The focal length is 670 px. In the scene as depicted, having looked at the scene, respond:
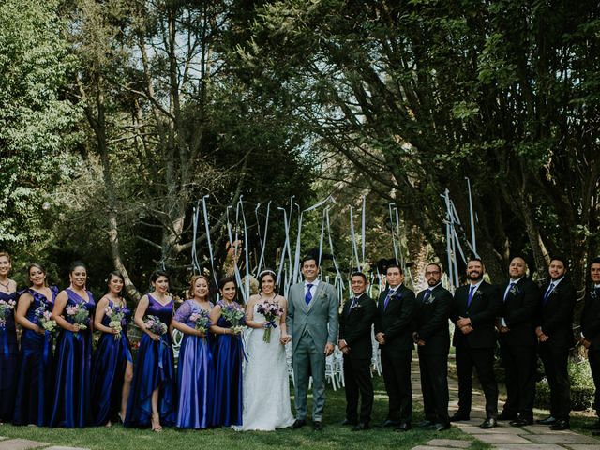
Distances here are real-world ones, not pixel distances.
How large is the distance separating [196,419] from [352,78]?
6.89m

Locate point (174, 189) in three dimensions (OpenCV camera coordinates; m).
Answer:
(-3.35, -0.94, 18.00)

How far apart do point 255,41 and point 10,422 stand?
8.09 meters

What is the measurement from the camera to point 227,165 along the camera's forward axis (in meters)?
19.0

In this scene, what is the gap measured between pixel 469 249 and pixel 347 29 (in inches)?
191

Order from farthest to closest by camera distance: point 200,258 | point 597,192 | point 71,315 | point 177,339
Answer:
1. point 200,258
2. point 177,339
3. point 597,192
4. point 71,315

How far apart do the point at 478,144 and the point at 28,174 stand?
11288 millimetres

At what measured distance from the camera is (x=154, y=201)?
57.9ft

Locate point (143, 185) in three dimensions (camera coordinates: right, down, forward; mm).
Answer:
(-4387, -1120, 18906)

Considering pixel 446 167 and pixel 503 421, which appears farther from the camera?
pixel 446 167

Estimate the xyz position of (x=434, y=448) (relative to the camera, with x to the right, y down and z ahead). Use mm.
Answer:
(1169, 1942, 5844)

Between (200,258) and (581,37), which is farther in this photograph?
(200,258)

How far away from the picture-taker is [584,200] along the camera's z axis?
28.5ft

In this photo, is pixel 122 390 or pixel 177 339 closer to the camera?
pixel 122 390

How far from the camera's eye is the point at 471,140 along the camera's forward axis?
10.5 m

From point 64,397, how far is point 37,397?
0.30 metres

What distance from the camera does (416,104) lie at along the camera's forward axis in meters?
11.8

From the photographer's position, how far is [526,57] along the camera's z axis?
838 cm

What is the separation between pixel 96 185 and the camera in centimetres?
1777

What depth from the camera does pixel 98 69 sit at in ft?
59.6

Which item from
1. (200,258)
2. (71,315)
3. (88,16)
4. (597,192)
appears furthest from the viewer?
(200,258)

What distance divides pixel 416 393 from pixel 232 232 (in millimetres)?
11554

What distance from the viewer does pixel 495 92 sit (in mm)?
9586
